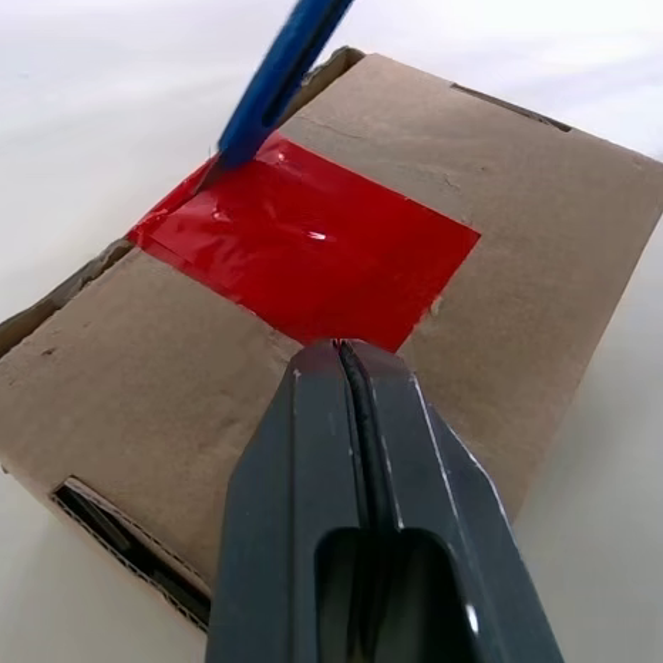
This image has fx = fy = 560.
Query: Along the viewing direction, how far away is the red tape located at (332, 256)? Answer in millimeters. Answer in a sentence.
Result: The red tape located at (332, 256) is at a depth of 117 millimeters.
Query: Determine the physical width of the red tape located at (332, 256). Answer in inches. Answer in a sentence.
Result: The red tape located at (332, 256) is approximately 2.4 inches in width.
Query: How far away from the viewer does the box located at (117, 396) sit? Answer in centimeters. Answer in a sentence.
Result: The box located at (117, 396) lies at roughly 9.6 centimeters from the camera.
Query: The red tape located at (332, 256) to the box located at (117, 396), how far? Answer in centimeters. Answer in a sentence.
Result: The direct distance between the red tape located at (332, 256) and the box located at (117, 396) works out to 5.0 centimeters.
